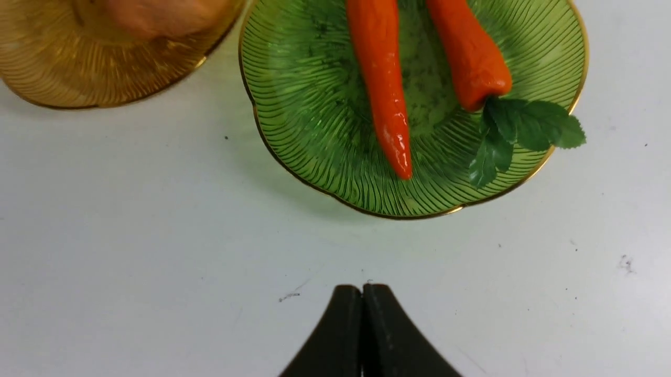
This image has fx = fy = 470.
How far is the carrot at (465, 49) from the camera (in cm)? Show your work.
Real size ~ 3.4 cm
Opposite edges: (447, 56), (493, 41)
Size in pixels = sqrt((493 - 447)**2 + (56 - 41)**2) = 48 px
Depth = focal length * real size / size in pixels = 470 * 3.4 / 48 = 33.3 cm
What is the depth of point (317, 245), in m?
0.38
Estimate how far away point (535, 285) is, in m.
0.36
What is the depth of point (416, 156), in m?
0.37
